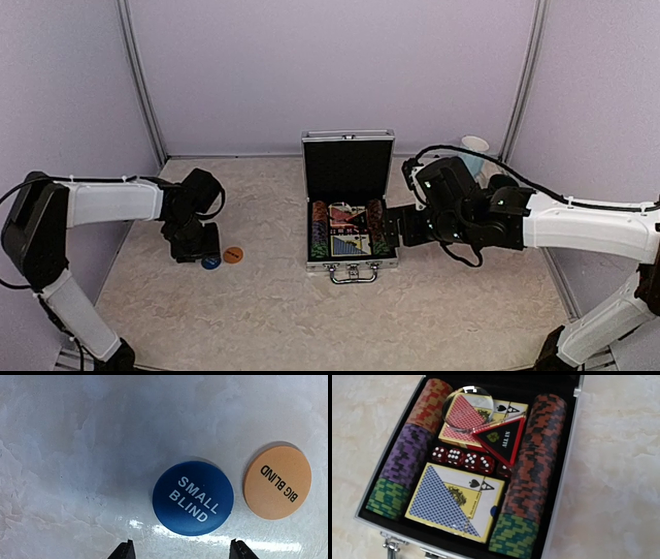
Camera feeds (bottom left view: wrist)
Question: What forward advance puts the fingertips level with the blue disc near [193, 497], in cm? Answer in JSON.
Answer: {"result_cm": 3.3}

